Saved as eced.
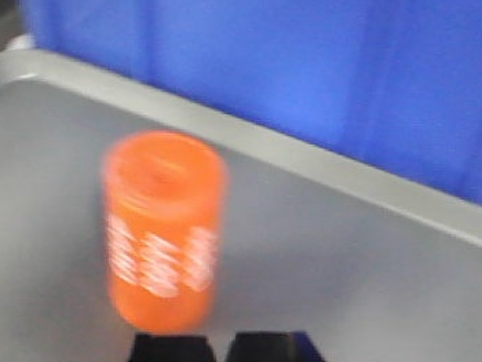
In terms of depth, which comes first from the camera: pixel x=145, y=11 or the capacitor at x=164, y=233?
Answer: the capacitor at x=164, y=233
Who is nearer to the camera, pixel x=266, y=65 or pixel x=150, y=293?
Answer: pixel x=150, y=293
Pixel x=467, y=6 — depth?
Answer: 0.295 m
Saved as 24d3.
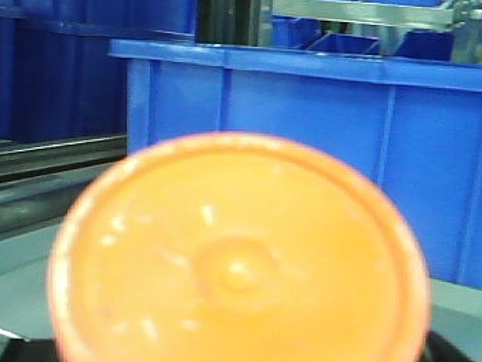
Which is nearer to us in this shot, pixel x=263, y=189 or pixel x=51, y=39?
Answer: pixel x=263, y=189
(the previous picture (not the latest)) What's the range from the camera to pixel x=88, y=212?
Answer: 0.352 m
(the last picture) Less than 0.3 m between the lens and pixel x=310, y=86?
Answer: no
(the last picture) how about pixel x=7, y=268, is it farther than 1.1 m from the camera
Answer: no
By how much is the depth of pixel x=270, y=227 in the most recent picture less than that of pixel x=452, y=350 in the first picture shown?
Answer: 0.221 m
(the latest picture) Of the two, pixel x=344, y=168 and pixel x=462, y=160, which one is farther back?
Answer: pixel x=462, y=160
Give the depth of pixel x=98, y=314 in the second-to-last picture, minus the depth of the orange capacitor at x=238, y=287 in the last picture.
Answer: 0.218 m
